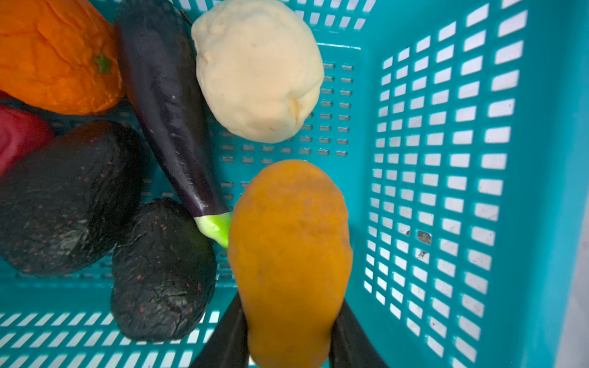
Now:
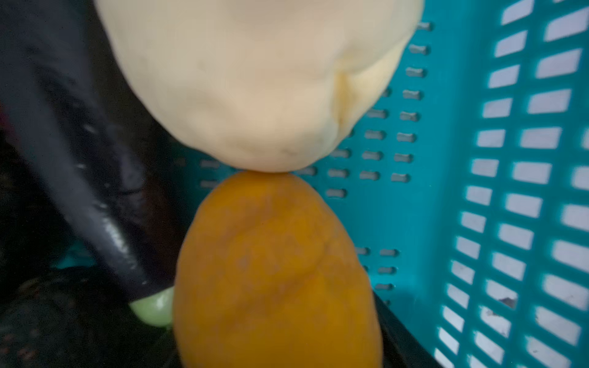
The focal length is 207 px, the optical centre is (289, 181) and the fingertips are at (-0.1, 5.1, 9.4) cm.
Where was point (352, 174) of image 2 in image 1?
[312, 151]
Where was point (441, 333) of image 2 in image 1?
[369, 243]
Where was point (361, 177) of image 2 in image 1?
[319, 153]
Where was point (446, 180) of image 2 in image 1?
[367, 152]
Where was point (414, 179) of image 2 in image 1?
[349, 154]
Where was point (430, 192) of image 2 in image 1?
[359, 161]
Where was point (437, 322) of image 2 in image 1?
[366, 237]
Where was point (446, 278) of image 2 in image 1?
[368, 209]
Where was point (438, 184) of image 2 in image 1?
[362, 155]
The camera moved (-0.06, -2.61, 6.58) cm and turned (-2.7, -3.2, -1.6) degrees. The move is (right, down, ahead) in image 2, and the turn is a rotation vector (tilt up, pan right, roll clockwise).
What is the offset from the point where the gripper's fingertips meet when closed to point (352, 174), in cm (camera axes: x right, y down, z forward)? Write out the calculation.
Same point in image 1: (312, 151)
Lens distortion: small, but non-square pixels can throw off triangulation
Estimated depth ≈ 9.8 cm
Right of the camera = (x - centre x) × depth / focal length = (352 - 289) × 9.8 / 207 = 3.0 cm
Down from the camera = (y - centre y) × depth / focal length = (174 - 181) × 9.8 / 207 = -0.3 cm
From the fingertips = (right, down, depth) - fingertips = (3.0, -0.3, 9.8) - (-0.1, 5.1, 9.4) = (3.1, -5.4, 0.4) cm
Between the fingers? no
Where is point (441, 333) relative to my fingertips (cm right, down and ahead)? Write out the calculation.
Same point in image 1: (369, 243)
Lens distortion: small
Without the rotation = (369, 243) rotated by (2.7, 3.2, 1.6) degrees = (380, 236)
Parallax in y = 236 - 333 = -97 px
Pixels from centre = 236 - 181 = 55 px
Depth = (focal length × move down - pixels from centre × move ahead) / parallax = (207 × (-2.61) - 55 × 6.58) / (-97) = (-540.27 - 361.9) / (-97) = -902.17 / (-97) = 9.3 cm
Right of the camera ≈ 6.9 cm
Down from the camera ≈ 6.4 cm
From the fingertips = (right, down, depth) - fingertips = (6.9, 6.4, 9.3) - (-0.1, 5.1, 9.4) = (7.0, 1.3, -0.1) cm
Between the fingers? no
